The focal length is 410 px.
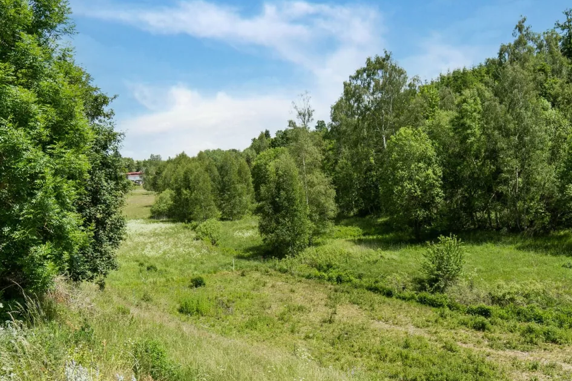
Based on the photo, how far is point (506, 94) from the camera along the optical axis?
3209 cm

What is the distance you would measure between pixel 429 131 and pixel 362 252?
15091 millimetres

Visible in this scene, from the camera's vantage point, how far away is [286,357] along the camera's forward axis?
34.3ft

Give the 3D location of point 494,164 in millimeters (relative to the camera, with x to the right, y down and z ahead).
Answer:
(16758, -2077, 30689)

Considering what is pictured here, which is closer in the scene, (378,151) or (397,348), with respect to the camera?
(397,348)

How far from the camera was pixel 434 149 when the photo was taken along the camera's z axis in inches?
1342

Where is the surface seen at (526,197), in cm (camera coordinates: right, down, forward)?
(1810, 51, 2853)

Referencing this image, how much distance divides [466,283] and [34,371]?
18.2 meters

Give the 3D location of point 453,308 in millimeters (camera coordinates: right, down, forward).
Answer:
(7379, 5119, 17304)

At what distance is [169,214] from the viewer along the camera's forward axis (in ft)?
202

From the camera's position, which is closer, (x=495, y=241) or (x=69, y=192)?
(x=69, y=192)

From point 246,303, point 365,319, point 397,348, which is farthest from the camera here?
point 246,303

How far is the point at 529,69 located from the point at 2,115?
44.6 meters

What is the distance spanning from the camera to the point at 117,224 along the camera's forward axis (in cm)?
1947

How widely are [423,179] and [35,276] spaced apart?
27.6m

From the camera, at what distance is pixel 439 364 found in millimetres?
12081

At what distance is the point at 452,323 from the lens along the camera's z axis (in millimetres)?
15695

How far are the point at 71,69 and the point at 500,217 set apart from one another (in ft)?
99.4

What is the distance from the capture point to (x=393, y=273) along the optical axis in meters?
23.0

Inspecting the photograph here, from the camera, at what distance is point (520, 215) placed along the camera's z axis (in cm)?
2925

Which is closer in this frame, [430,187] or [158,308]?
[158,308]

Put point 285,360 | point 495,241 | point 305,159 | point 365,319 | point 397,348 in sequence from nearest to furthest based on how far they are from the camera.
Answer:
1. point 285,360
2. point 397,348
3. point 365,319
4. point 495,241
5. point 305,159

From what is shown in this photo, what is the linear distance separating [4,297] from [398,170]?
27809 mm
